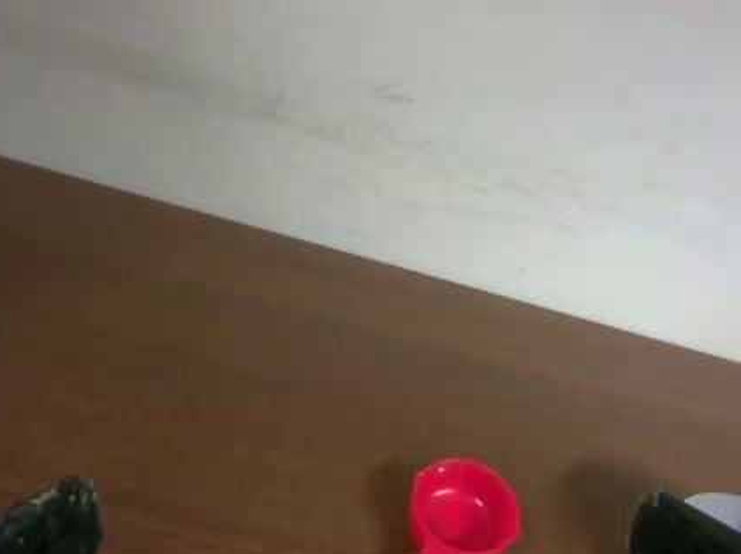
Input: How much does the wrist need to advance for the fingertips to be even with the scoop at (463, 500) in cm? Just the number.
Output: 17.6
Input: Determine if the scoop at (463, 500) is positioned left of the end effector. Write 1 for yes and 0 for no.
Output: 0
